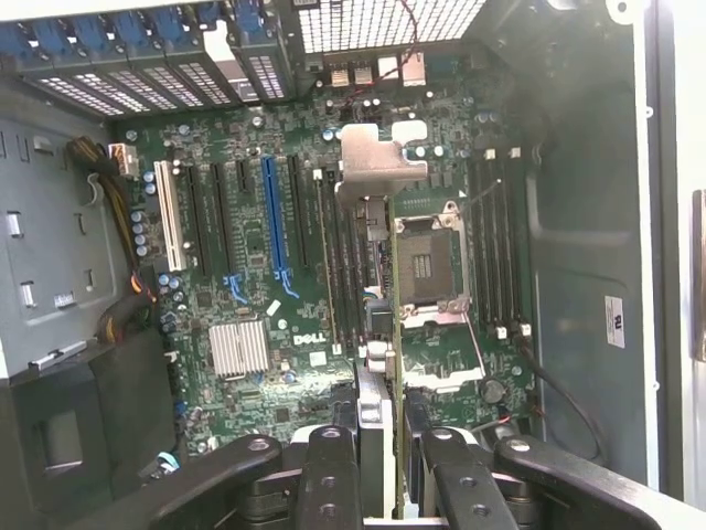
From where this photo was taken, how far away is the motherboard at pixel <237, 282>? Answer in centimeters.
Roughly 35.4cm.
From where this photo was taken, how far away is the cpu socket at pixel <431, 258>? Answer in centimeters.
Roughly 35.8cm.
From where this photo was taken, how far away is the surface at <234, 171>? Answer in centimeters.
Roughly 34.7cm.
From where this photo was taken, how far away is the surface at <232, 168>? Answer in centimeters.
Roughly 34.6cm.
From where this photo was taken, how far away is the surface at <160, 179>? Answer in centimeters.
Roughly 33.3cm.
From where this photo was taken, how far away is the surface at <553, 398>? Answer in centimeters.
Roughly 35.2cm.
